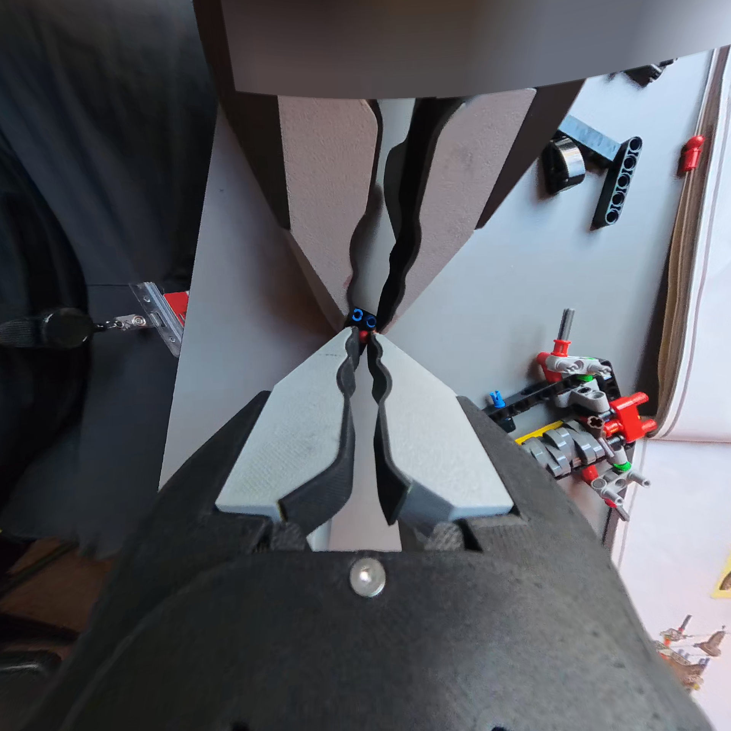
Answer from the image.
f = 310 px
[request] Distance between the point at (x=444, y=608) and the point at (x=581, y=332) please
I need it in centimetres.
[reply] 17.1
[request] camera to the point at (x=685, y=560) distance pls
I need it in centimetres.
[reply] 19.7
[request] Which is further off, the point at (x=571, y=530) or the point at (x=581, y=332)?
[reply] point at (x=581, y=332)
